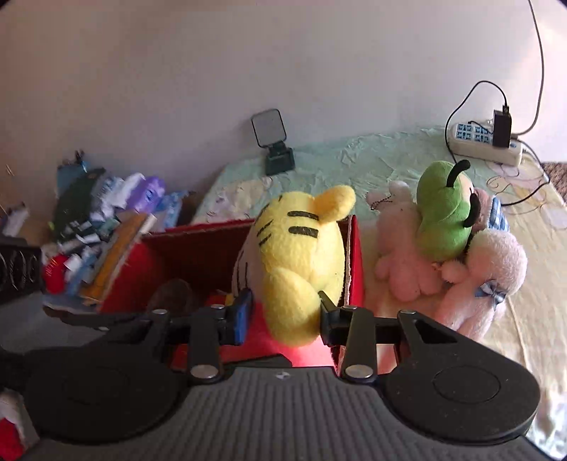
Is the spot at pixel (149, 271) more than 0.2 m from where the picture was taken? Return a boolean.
True
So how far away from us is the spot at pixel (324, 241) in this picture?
Roughly 13.7 cm.
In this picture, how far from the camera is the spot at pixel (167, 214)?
Somewhere near 64.0 cm.
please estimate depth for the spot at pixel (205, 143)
Approximately 68.1 cm.
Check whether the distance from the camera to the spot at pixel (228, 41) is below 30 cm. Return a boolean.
False
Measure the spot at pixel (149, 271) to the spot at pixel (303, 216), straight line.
Around 30.0 cm, point to point.
